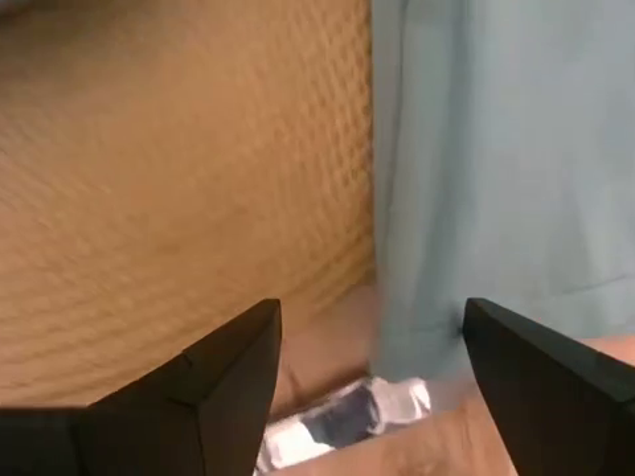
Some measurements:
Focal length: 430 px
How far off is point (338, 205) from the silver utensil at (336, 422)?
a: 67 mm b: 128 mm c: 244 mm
a
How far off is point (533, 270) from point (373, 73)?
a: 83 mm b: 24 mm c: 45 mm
a
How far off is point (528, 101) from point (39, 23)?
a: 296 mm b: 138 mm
b
